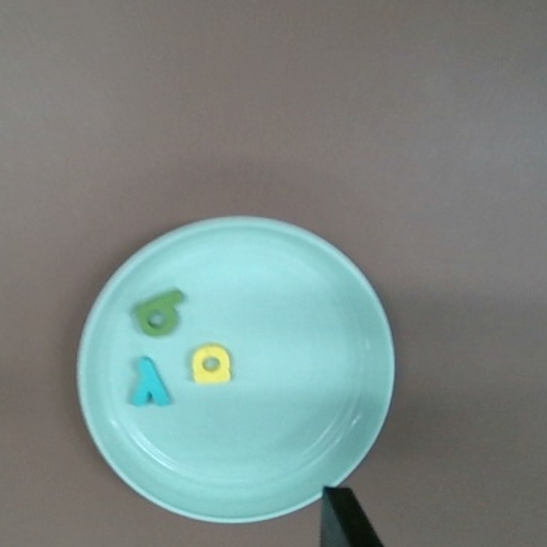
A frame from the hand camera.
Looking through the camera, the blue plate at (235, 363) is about 38.8 cm away.
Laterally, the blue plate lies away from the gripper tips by 4.1 cm to the right.
